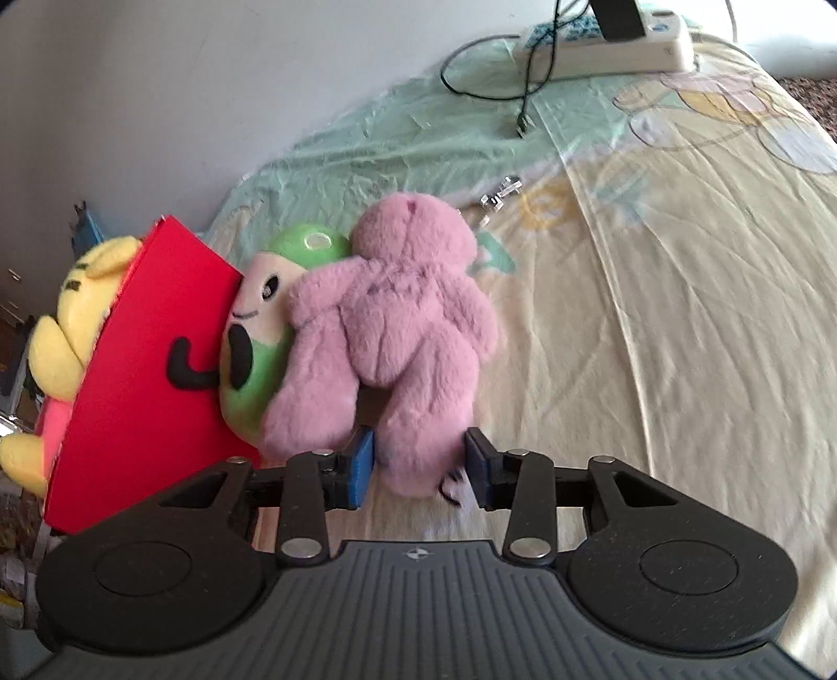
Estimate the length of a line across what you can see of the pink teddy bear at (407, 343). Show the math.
Real size ≈ 9.0 cm
Endpoints: (288, 313), (479, 361)
Apparent size = sqrt((479 - 288)^2 + (361 - 313)^2) = 197 px
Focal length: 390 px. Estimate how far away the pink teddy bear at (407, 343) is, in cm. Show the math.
Depth = focal length * real size / apparent size = 390 * 9.0 / 197 = 17.8 cm
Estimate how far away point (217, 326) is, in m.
0.225
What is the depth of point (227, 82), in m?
0.465
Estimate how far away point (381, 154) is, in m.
0.367
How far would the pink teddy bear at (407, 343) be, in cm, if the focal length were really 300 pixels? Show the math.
Depth = focal length * real size / apparent size = 300 * 9.0 / 197 = 13.7 cm
